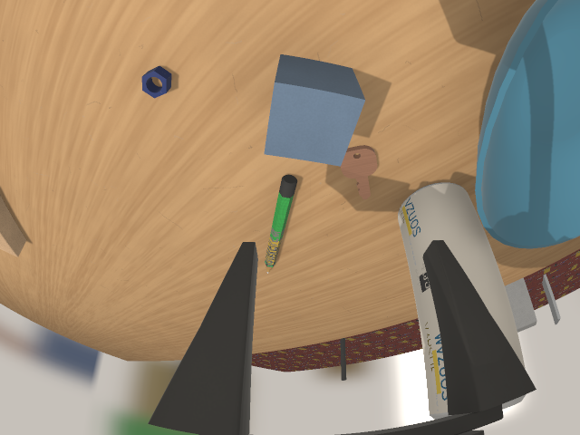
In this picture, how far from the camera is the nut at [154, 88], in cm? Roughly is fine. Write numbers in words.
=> Twelve centimetres
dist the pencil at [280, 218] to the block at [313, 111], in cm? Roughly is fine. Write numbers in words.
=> Nine centimetres
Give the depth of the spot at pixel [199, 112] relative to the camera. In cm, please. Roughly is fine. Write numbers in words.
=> Thirteen centimetres
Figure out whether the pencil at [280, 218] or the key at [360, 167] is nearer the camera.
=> The key
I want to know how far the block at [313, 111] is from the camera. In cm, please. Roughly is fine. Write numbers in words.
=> Ten centimetres
